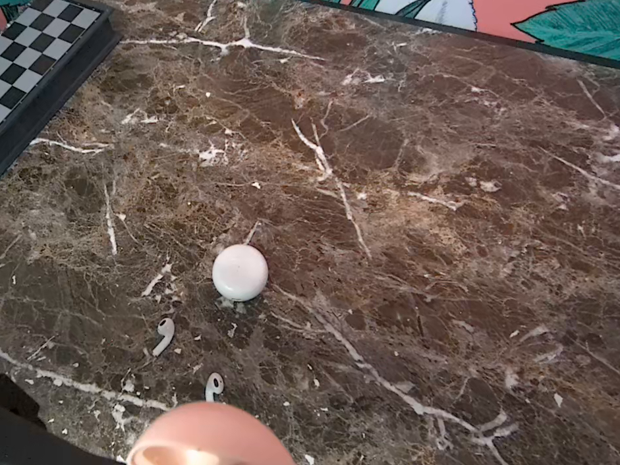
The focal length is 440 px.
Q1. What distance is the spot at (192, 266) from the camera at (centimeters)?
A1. 40.7 cm

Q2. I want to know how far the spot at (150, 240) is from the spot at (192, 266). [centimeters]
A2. 5.4 cm

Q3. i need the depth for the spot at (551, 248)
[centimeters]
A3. 43.3 cm

